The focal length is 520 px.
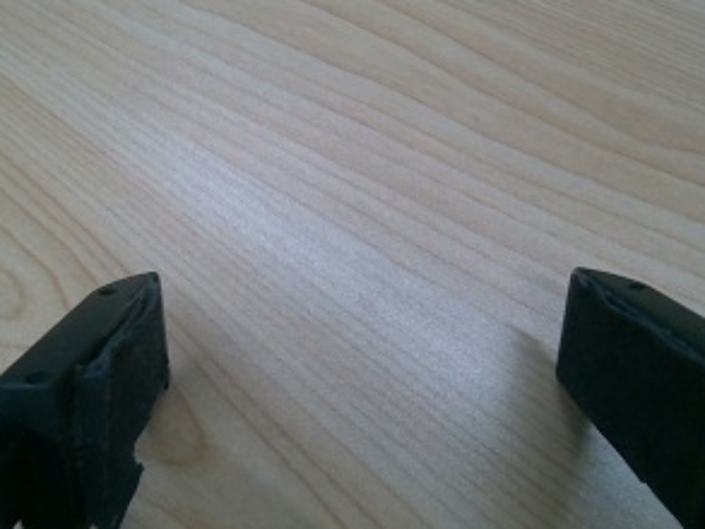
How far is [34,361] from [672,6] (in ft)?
0.638

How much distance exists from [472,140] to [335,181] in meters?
0.037

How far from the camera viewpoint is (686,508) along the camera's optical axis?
0.066m

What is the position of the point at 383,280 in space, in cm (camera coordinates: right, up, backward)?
(0.7, -0.3, -11.5)

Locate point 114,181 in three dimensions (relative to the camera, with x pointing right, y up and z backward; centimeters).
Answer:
(-5.8, 2.0, -12.4)

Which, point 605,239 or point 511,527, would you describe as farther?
point 605,239

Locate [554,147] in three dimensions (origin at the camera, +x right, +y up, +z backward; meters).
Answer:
(0.051, 0.029, -0.135)

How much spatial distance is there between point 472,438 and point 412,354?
0.063 feet

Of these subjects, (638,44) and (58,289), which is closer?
(58,289)

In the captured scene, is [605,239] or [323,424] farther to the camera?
[605,239]

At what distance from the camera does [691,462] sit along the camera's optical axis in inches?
2.56

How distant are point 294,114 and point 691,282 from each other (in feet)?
0.330

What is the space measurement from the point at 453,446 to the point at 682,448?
1.62 inches

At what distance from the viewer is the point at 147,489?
9.3 cm

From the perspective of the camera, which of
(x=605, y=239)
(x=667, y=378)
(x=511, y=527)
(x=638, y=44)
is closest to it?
(x=667, y=378)

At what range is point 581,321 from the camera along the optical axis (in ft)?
0.284

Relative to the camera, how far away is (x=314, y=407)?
0.101m

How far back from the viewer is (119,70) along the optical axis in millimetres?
142

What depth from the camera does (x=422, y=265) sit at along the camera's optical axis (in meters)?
0.117

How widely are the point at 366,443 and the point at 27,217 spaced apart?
9.3 centimetres

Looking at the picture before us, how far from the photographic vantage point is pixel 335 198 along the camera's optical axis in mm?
124

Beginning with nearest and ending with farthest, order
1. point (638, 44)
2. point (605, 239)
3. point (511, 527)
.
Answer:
point (511, 527) < point (605, 239) < point (638, 44)

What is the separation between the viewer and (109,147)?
129 millimetres
